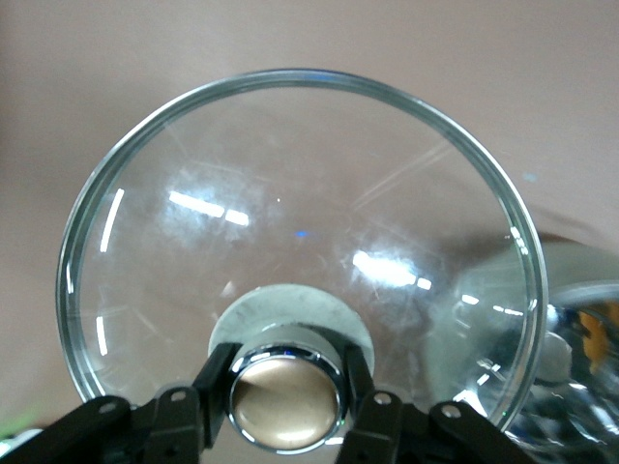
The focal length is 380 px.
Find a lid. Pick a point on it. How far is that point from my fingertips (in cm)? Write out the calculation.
Where the fingertips would meet: pixel (289, 377), depth ≈ 16.4 cm
Lid: pixel (374, 239), depth ≈ 33.3 cm
Forward = object depth - fingertip depth = 33.3 - 16.4 = 16.9 cm
Right of the fingertips ≈ 6.5 cm
Down from the fingertips ≈ -6.0 cm
Straight-line distance = sqrt(forward^2 + right^2 + down^2) = sqrt(16.9^2 + 6.5^2 + (-6.0)^2) = 19.1 cm
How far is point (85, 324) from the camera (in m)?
0.191
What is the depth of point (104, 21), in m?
0.420
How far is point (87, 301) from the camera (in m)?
0.191
